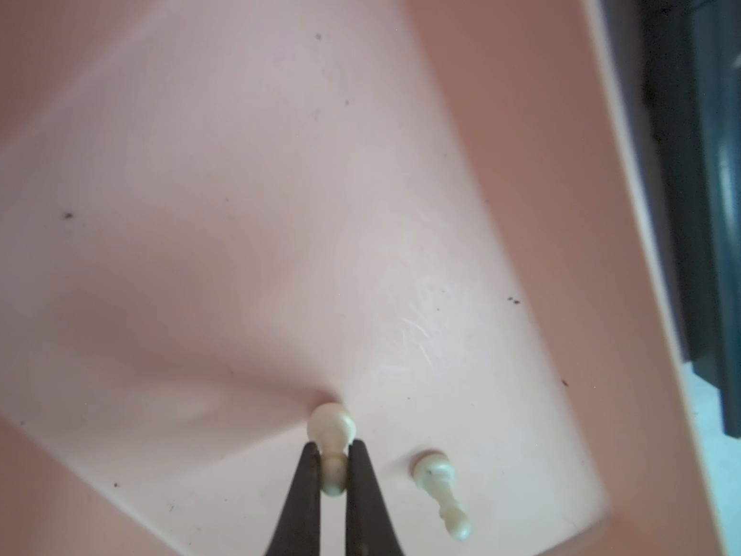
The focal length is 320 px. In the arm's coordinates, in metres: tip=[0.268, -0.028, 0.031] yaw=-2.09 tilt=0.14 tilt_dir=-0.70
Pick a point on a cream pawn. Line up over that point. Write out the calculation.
Cream pawn: pixel (332, 426)
Spot straight below the gripper: (322, 432)
Error right in the picture ≈ 0.004 m
Error up in the picture ≈ 0.003 m
Picture right, in the arm's axes = (cos(yaw), sin(yaw)) = (cos(-2.09), sin(-2.09)) = (-0.496, -0.868)
Picture up, in the arm's axes = (-sin(yaw), cos(yaw)) = (0.868, -0.496)
Move = error right · picture right + error up · picture up = 0.004 · (-0.496, -0.868) + 0.003 · (0.868, -0.496) = (0.001, -0.005) m
Target = tip + move = (0.268, -0.028) + (0.001, -0.005) = (0.269, -0.033) m
Distance to move = √(0.001² + (-0.005)²) = 0.005 m
Already lined up (within 0.02 m)? 0.005 < 0.02, so yes
